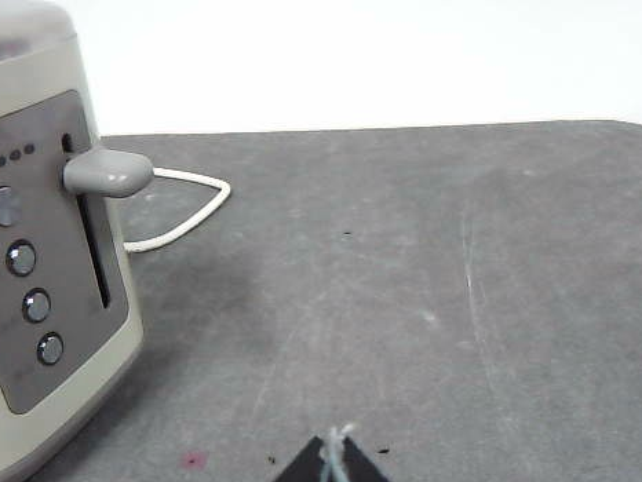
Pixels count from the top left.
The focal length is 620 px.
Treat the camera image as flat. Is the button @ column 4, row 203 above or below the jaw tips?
In the camera image, the button @ column 4, row 203 is above the jaw tips.

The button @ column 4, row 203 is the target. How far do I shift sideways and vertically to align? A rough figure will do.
I'd say 0.12 metres left and 0.03 metres up.

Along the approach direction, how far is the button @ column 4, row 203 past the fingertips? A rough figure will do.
0.11 metres forward.

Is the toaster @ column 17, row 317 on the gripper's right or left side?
Looks like left.

